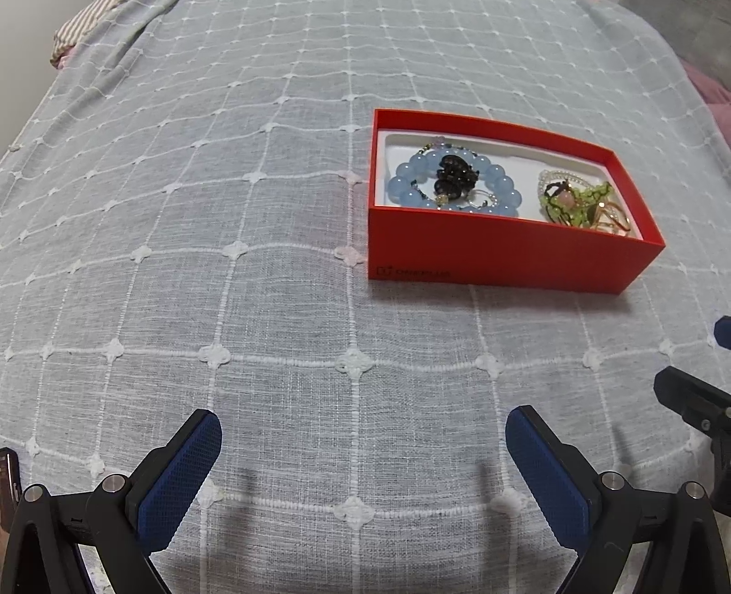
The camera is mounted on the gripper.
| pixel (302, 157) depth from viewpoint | 0.242 metres. |
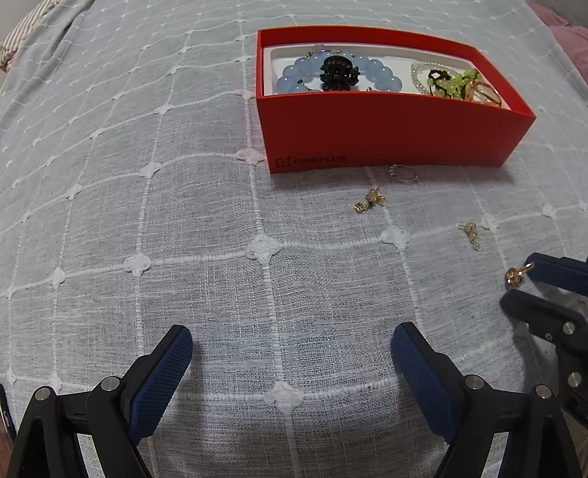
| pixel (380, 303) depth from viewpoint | 0.121 metres. |
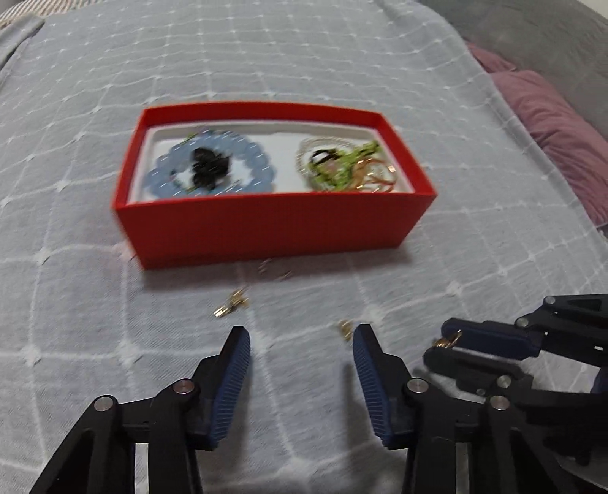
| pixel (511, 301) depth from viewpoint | 0.189 metres. |
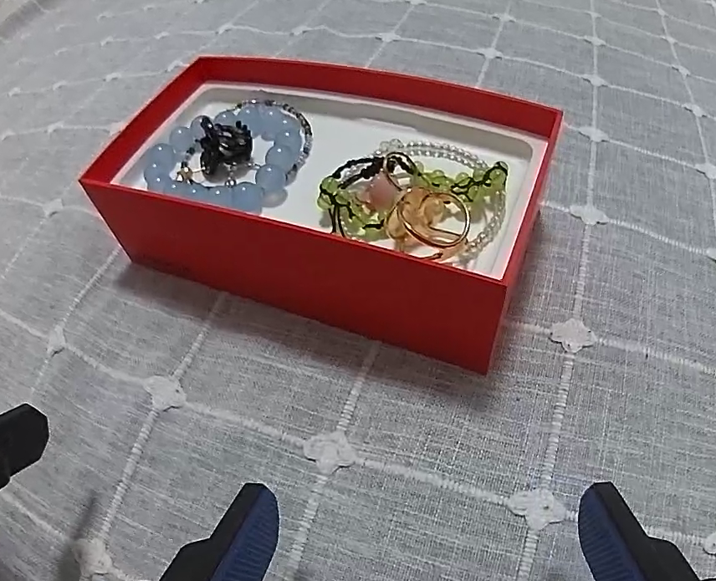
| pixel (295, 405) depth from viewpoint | 0.183 metres. |
